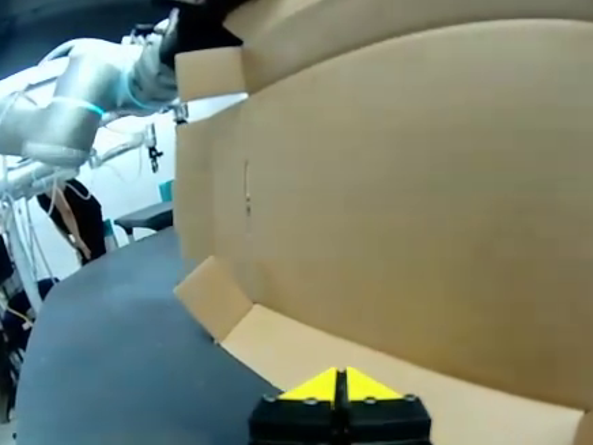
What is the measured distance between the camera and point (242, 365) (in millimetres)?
140

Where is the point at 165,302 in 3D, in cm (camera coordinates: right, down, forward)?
(-12.5, 7.0, 24.0)

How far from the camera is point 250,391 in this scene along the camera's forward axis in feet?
0.39

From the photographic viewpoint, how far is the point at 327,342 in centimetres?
14.3

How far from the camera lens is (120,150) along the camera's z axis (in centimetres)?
184.3

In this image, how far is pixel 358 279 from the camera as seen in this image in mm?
125

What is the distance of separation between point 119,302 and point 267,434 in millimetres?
272

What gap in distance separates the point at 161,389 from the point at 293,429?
0.10 m

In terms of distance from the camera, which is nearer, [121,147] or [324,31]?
[324,31]

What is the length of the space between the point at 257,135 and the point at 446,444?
0.570 ft

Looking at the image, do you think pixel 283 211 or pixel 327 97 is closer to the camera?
pixel 327 97

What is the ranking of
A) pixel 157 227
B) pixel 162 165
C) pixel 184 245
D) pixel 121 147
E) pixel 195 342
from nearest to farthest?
1. pixel 195 342
2. pixel 184 245
3. pixel 157 227
4. pixel 121 147
5. pixel 162 165

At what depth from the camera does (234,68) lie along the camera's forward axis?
6.68 inches

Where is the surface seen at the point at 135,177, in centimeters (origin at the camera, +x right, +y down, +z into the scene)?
(-141.5, -42.6, 219.2)

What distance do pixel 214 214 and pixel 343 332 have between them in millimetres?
126

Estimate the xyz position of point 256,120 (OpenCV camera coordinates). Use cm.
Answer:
(-2.4, -5.9, 15.8)

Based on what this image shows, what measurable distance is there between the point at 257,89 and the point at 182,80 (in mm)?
51

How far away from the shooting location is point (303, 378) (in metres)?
0.12

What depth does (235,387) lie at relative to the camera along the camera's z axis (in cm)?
12.3

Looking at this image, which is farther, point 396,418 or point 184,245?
point 184,245

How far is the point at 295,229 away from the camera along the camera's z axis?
5.85 inches

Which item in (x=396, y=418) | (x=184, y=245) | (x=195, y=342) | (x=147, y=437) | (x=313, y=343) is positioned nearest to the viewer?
(x=396, y=418)

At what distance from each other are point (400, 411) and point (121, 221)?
196.3 centimetres
